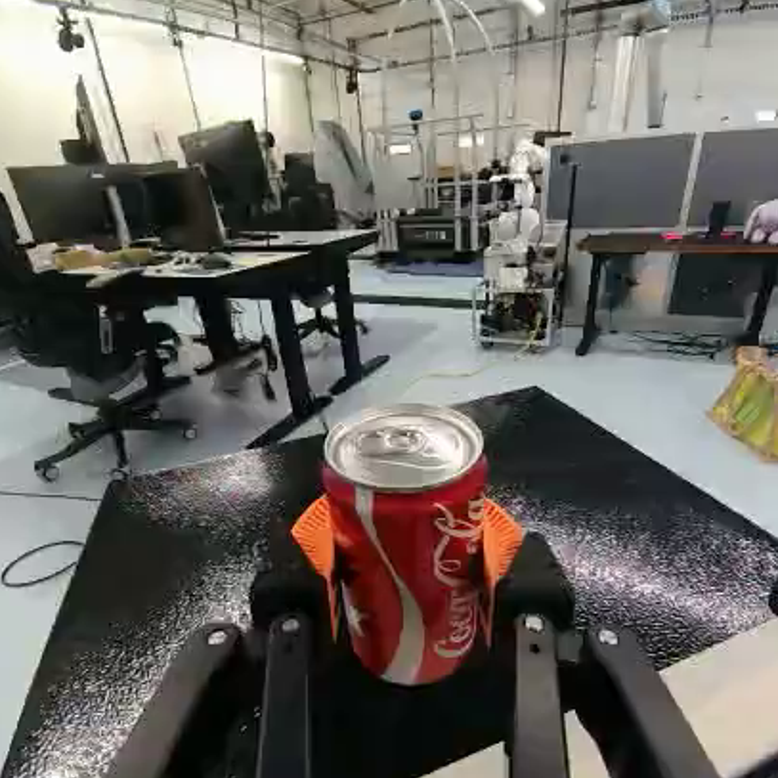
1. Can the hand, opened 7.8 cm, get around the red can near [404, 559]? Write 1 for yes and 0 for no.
1
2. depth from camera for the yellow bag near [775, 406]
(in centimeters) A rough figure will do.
I'd estimate 175 cm.
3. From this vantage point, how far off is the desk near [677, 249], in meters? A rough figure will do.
Maybe 2.44 m.
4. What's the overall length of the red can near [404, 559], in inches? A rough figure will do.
About 5 in.
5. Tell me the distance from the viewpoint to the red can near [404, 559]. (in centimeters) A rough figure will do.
Roughly 16 cm.
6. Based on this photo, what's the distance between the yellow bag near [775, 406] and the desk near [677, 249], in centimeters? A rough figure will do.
About 113 cm.
